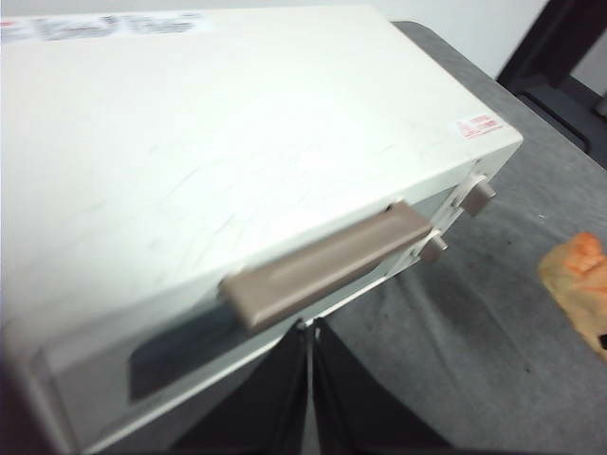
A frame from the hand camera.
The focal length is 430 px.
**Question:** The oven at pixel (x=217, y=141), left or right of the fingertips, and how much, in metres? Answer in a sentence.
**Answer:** The lateral offset of the oven at pixel (x=217, y=141) from the gripper fingertips is 0.052 m to the left.

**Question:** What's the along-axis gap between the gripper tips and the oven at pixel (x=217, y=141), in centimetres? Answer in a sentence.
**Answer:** Looking down the gripper's axis, the fingertips are behind the oven at pixel (x=217, y=141) by 12.6 cm.

